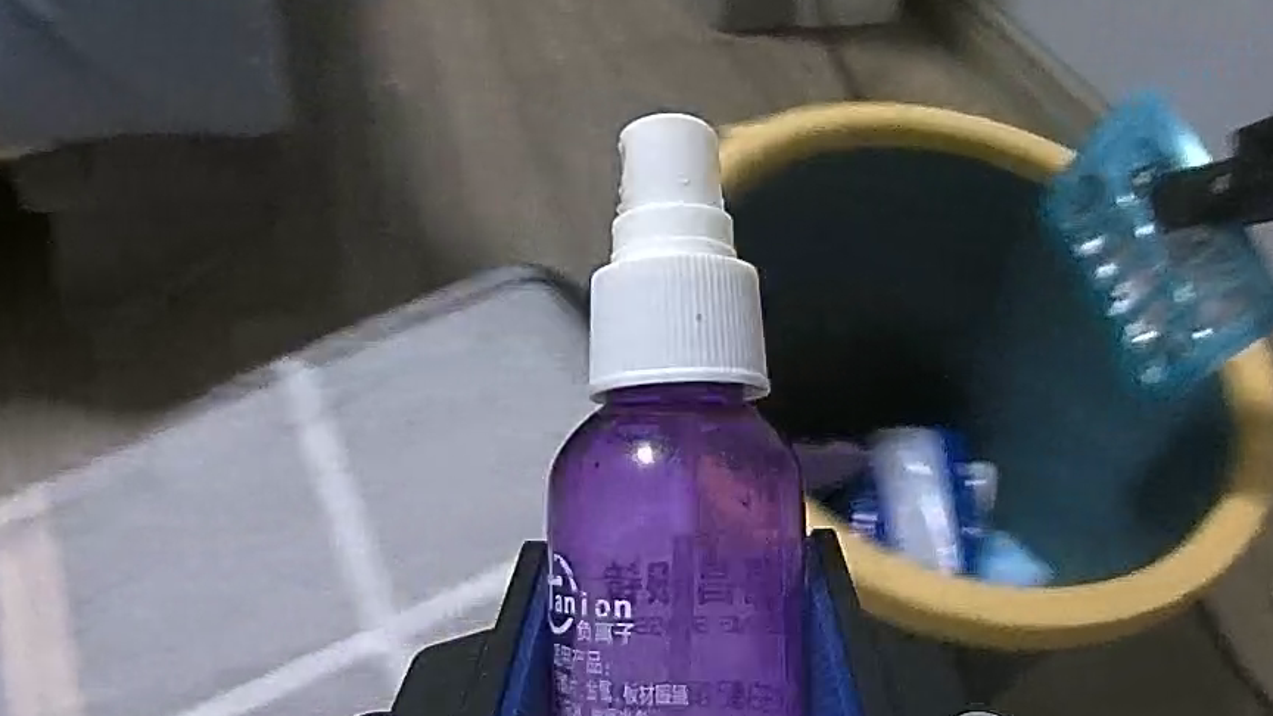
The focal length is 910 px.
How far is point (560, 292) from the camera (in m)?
0.36
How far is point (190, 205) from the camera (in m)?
0.63
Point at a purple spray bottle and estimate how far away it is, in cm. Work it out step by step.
Location: (679, 517)
Edges: (549, 606), (798, 601)
Size in the image = √((798 - 549)² + (606 - 601)²) = 249 px
True size ≈ 2.9 cm
Distance = focal length × true size / size in the image = 910 × 2.9 / 249 = 10.6 cm
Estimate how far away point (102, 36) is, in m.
0.45
